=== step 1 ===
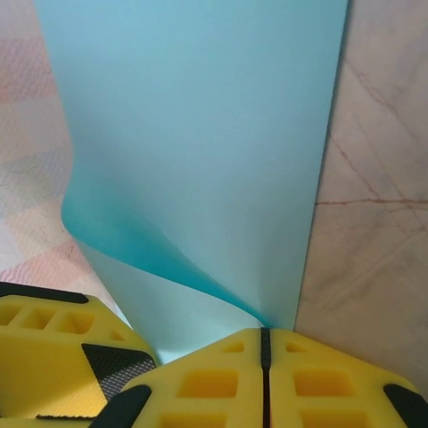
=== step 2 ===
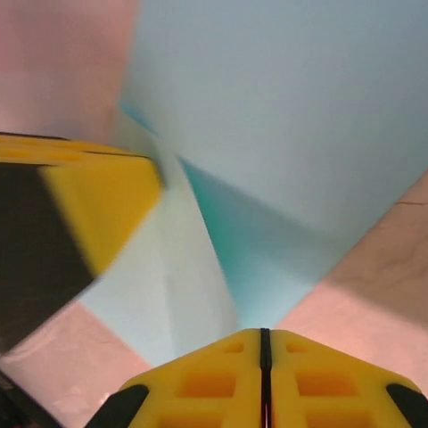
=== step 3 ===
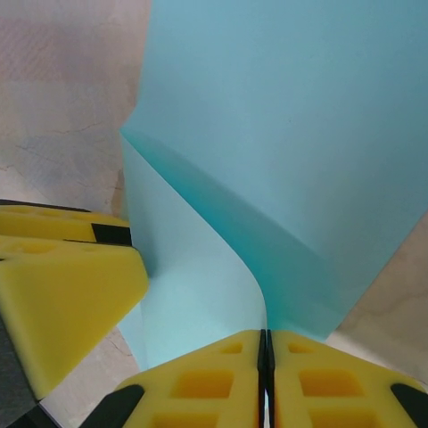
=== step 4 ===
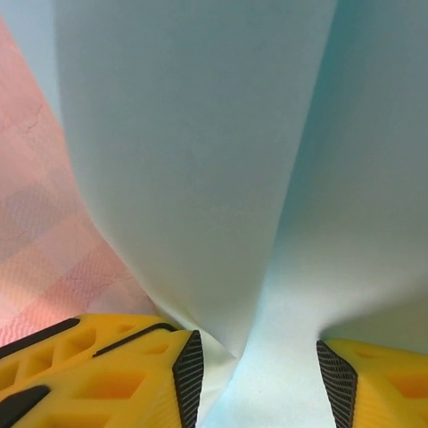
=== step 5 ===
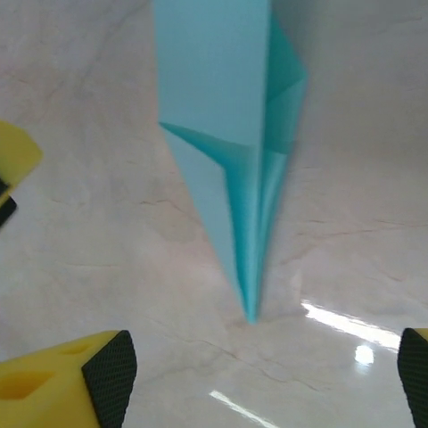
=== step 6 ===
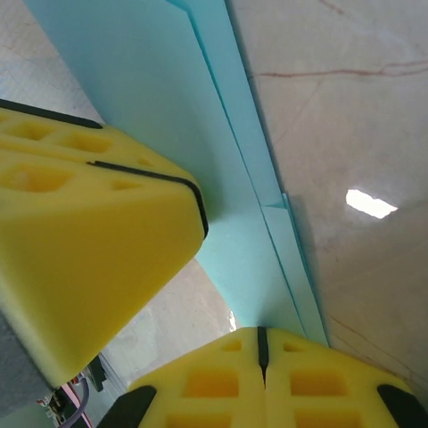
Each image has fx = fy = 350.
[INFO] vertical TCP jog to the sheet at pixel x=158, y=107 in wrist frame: up by 5.8 centimetres
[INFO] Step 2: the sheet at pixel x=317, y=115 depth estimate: 8.9 centimetres
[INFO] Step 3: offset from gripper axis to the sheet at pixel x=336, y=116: right by 1.6 centimetres and up by 5.7 centimetres
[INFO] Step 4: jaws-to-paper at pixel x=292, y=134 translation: right by 0.4 centimetres, up by 5.7 centimetres and back by 0.4 centimetres
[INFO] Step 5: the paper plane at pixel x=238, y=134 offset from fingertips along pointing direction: 11.8 centimetres
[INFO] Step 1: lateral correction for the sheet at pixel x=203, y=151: left
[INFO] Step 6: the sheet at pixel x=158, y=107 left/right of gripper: left
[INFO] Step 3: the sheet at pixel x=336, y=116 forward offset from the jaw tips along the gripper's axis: 1.5 centimetres
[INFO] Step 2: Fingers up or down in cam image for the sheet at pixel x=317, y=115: up
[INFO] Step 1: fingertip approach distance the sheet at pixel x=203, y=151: 1.0 centimetres
